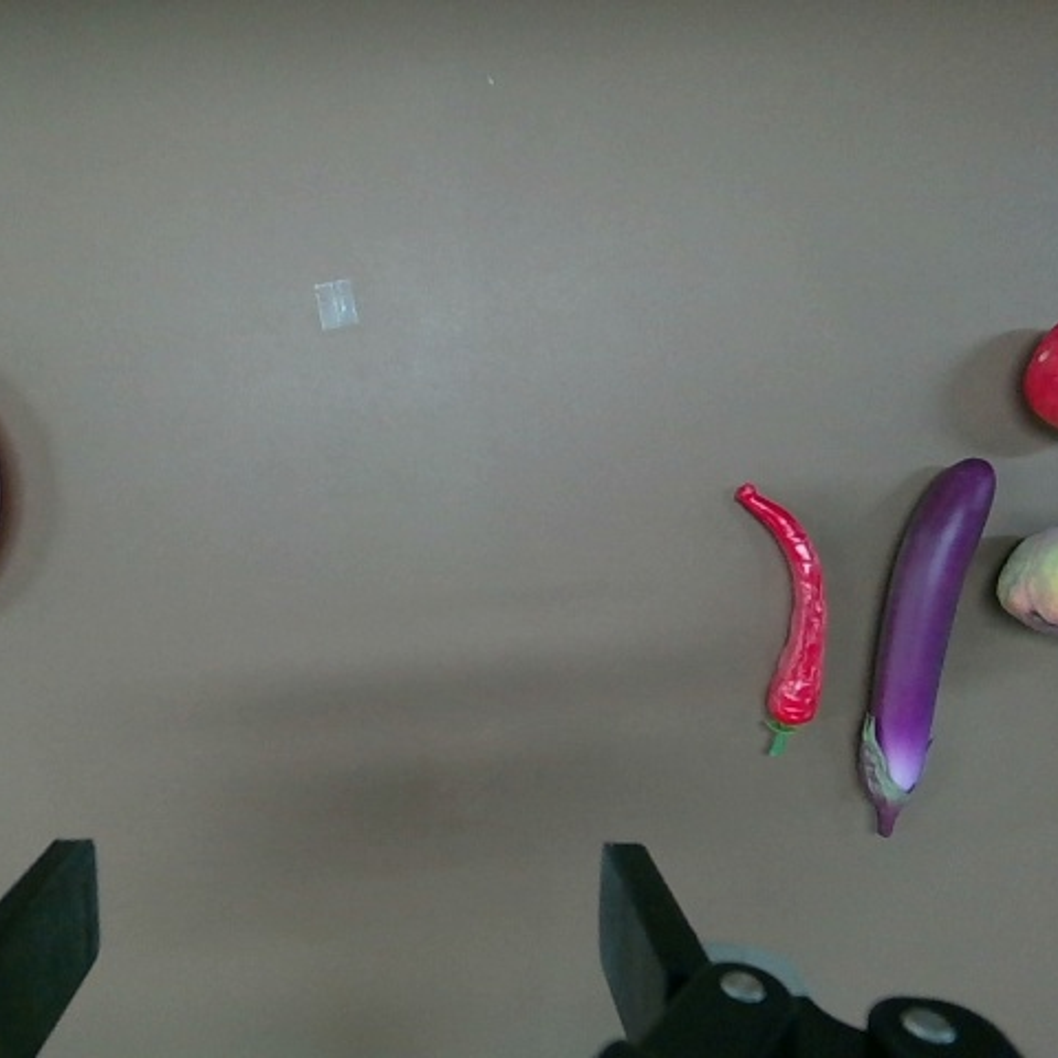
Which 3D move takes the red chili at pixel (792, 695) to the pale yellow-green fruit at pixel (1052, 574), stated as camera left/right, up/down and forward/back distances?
13.5 cm to the right, 7.9 cm up and 4.3 cm back
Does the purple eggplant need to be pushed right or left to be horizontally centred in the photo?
Left
